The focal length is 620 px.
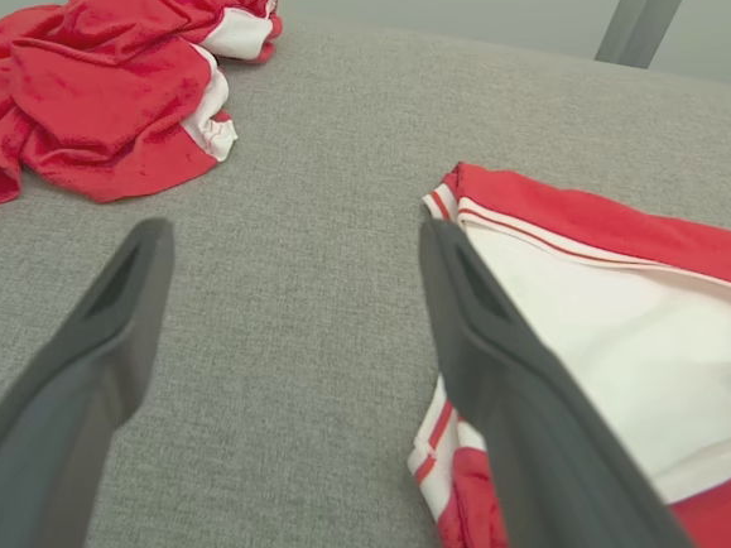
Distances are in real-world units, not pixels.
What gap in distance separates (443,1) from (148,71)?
55.5 centimetres

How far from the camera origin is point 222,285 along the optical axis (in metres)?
0.254

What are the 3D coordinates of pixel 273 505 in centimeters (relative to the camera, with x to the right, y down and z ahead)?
(-3.1, 7.5, 20.8)

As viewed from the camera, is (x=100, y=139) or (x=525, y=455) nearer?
(x=525, y=455)

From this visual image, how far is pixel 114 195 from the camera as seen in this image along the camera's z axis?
272 mm

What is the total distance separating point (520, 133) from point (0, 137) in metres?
0.289

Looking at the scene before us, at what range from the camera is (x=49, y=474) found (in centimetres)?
6.4

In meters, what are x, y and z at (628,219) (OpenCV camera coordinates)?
(0.123, -0.027, 0.308)

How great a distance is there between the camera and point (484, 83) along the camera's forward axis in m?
0.426

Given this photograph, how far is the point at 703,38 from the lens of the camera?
2.664 feet

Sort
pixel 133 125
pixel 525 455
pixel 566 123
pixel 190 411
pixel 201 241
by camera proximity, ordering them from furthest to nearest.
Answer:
pixel 566 123
pixel 133 125
pixel 201 241
pixel 190 411
pixel 525 455

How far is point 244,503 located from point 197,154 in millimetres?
175

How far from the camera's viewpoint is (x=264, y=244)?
274 millimetres

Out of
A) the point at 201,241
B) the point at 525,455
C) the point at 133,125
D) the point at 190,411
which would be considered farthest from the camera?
the point at 133,125

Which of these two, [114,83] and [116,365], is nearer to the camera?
[116,365]

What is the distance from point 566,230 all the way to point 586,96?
18.9 cm

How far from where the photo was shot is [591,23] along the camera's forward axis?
796mm

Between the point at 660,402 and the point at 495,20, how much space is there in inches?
26.45

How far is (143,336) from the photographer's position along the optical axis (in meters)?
0.084

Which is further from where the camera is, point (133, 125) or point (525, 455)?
point (133, 125)

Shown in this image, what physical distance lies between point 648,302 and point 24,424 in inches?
9.98

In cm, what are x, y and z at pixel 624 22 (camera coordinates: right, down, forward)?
(32.7, -32.0, 79.7)

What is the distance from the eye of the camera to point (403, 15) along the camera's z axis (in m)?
0.783
